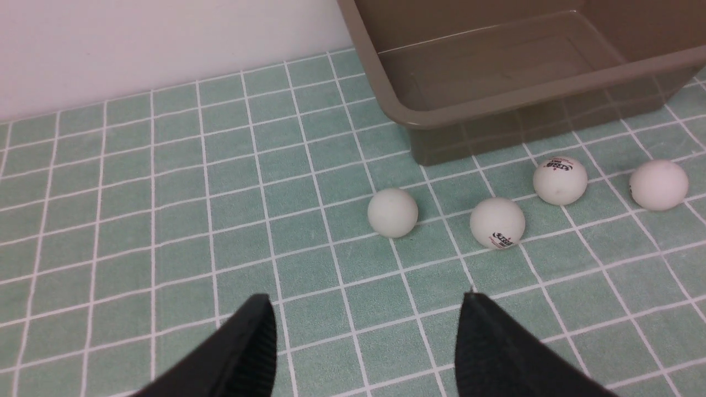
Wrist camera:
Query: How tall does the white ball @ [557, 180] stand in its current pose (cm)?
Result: I'd say 4.0 cm.
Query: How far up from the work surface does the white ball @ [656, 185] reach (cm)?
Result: It stands 3.6 cm high.
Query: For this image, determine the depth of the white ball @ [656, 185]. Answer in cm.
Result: It's about 38.5 cm away.
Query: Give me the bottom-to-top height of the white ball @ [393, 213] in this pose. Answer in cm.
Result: Its top is 3.8 cm up.
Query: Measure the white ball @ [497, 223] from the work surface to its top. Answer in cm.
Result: Its top is 3.8 cm up.
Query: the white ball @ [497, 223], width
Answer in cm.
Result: It measures about 3.9 cm.
